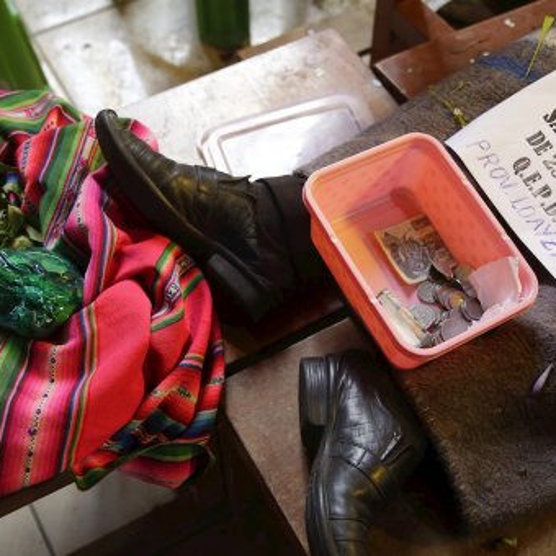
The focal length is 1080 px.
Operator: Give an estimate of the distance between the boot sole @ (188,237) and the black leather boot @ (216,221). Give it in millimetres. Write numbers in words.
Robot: Thirty-three millimetres
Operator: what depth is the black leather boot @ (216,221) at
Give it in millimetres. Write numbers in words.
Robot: One thousand one hundred twenty millimetres
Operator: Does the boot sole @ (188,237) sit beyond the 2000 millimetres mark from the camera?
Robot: No
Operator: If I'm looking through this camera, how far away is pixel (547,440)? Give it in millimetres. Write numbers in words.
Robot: One thousand sixty-two millimetres
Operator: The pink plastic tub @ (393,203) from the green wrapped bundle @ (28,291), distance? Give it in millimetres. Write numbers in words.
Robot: Three hundred ninety-four millimetres
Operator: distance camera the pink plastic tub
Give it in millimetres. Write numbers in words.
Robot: One thousand one hundred sixty-five millimetres
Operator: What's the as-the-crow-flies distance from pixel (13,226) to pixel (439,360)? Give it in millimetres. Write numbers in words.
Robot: Four hundred sixty-three millimetres
